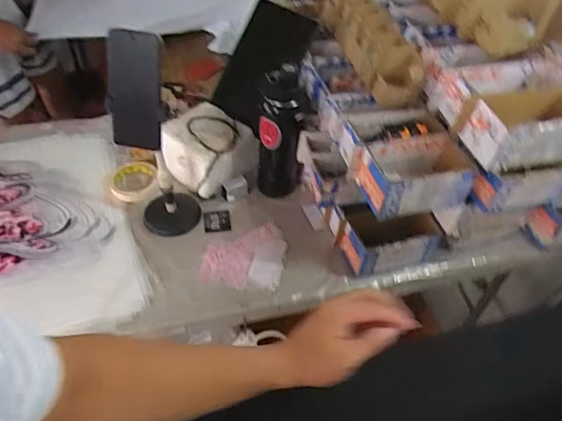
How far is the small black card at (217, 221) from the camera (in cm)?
92.8
